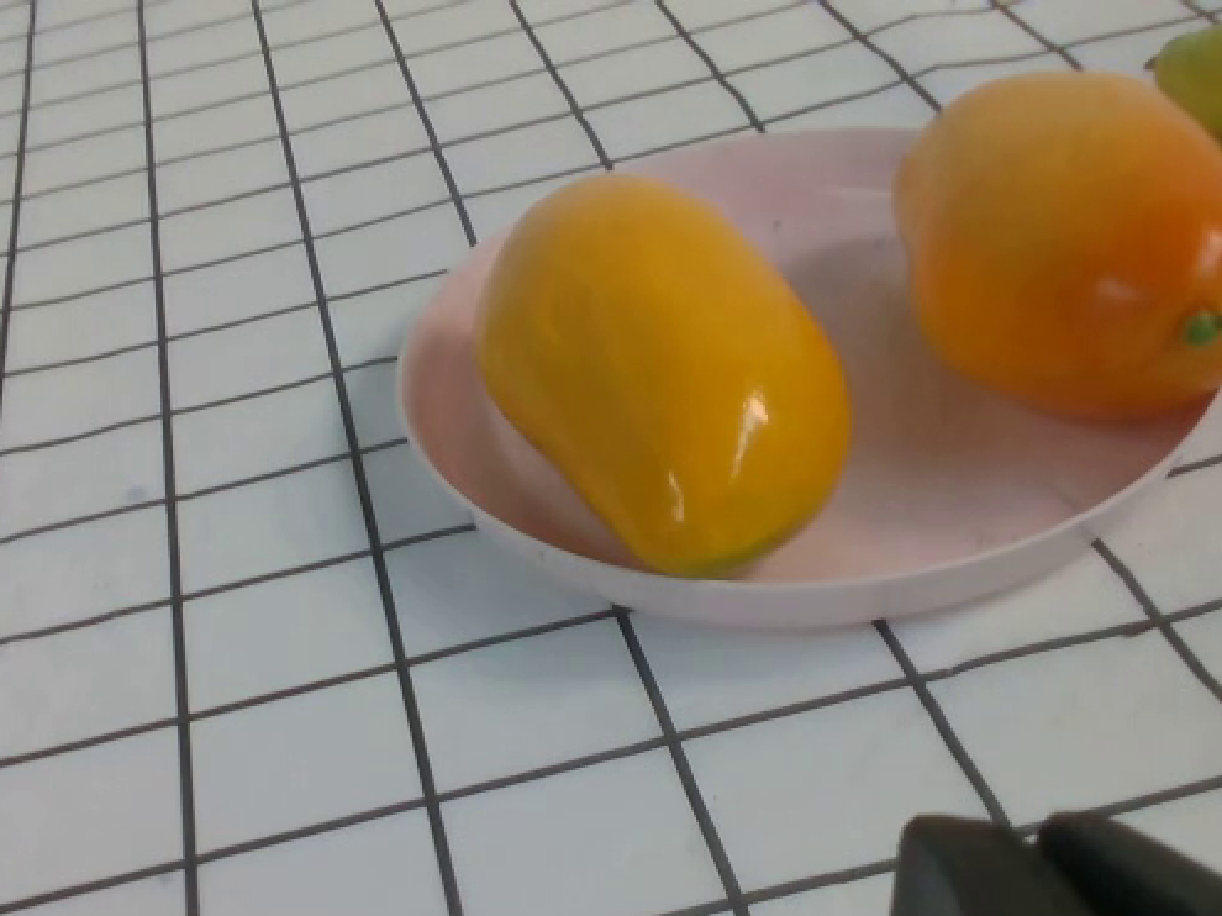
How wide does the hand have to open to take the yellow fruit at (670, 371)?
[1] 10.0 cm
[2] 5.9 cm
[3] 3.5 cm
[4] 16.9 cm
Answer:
[2]
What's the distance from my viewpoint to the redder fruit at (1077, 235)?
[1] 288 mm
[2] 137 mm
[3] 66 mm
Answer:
[1]
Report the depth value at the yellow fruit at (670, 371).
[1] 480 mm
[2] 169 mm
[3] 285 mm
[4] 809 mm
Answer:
[3]
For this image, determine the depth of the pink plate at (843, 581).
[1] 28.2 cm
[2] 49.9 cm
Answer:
[1]
